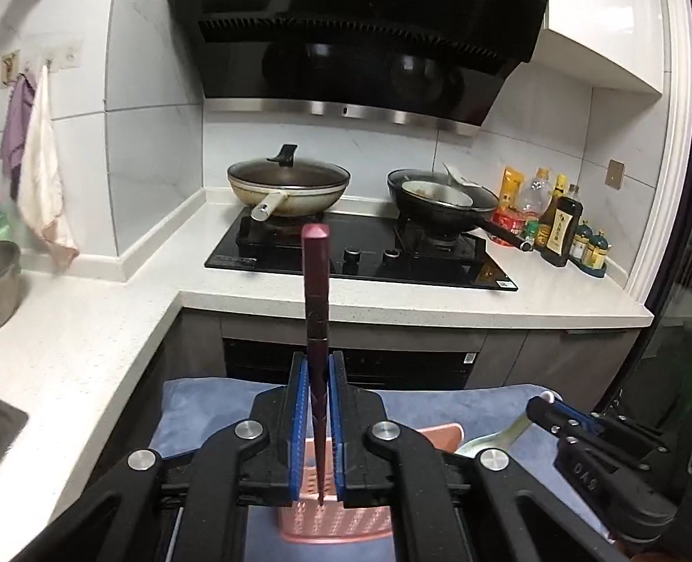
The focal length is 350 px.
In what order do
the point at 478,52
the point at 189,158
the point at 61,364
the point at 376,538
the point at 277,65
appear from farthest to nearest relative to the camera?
the point at 189,158 > the point at 277,65 > the point at 478,52 > the point at 61,364 > the point at 376,538

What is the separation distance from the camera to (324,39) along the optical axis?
77.5 cm

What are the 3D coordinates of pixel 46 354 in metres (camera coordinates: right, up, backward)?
(-0.488, -0.128, -0.412)

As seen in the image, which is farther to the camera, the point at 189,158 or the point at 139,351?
the point at 189,158

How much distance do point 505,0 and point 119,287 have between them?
3.597 feet

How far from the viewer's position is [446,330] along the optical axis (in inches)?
29.46

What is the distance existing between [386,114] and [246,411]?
0.921 metres

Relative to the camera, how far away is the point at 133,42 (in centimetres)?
49.7

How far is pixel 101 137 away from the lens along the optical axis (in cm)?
50.0

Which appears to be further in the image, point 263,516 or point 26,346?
point 26,346

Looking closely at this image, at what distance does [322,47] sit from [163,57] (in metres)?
0.425

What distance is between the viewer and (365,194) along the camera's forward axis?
1.190 metres

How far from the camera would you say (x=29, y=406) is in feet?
1.046

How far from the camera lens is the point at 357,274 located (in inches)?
31.32

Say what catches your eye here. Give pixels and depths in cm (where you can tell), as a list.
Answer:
- dark red chopstick (315, 288)
- white counter (89, 311): 53.4 cm
- spoon (494, 439)
- stove (363, 254): 88.7 cm
- pink utensil basket (334, 525): 30.0 cm

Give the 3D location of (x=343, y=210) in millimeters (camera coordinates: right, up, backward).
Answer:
(-8, 241, -1183)

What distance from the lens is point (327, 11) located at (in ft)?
2.054

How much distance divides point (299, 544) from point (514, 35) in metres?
1.075
